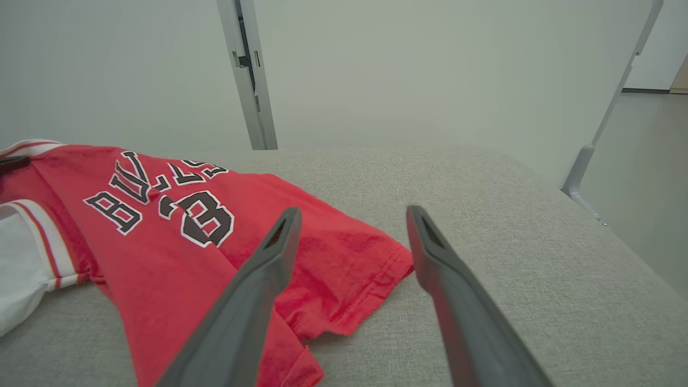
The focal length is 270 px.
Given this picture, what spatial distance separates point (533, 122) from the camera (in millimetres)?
732

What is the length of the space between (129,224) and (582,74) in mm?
971

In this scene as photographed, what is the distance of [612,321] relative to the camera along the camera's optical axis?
0.19 meters

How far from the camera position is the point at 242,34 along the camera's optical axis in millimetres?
628

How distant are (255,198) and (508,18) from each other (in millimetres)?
709

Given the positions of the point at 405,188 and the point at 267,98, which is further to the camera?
the point at 267,98

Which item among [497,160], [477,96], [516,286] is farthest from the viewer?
[477,96]

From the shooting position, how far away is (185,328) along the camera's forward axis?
16.8 centimetres

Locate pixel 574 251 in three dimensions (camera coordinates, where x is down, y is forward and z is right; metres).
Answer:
(0.058, 0.254, 0.226)

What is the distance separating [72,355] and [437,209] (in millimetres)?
345

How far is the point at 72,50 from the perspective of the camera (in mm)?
628

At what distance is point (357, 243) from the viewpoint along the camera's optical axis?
218mm

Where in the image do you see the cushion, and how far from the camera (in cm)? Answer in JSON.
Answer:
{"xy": [511, 215], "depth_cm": 30.0}

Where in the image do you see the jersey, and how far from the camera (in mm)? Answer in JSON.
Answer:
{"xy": [162, 242], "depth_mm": 215}

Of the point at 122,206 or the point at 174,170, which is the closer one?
the point at 122,206

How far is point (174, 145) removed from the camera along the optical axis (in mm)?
768

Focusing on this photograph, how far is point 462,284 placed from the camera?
0.234 feet

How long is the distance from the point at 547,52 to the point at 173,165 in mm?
835

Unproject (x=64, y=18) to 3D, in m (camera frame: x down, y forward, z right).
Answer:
(-0.419, 0.590, -0.671)
